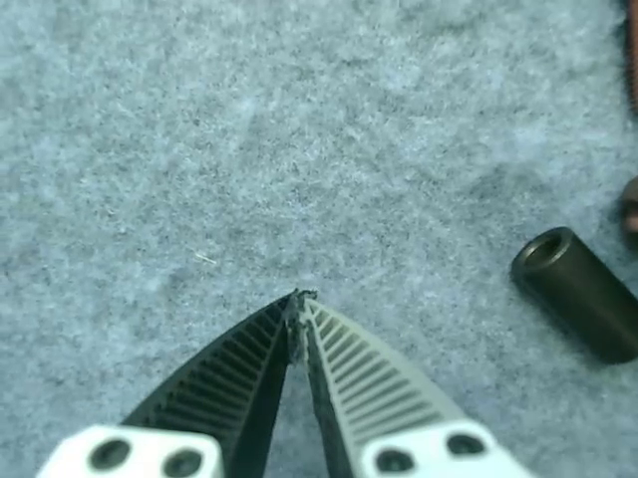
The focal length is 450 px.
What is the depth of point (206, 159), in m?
0.128
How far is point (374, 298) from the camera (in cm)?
13.0
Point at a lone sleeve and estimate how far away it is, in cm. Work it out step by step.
Pixel: (578, 294)
Opposite edges: (559, 323), (611, 271)
Size in the image = √((611 - 559)² + (323 - 271)²) = 74 px
Real size ≈ 1.8 cm
Depth = focal length · real size / size in the image = 450 · 1.8 / 74 = 10.9 cm
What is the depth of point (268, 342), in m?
0.108
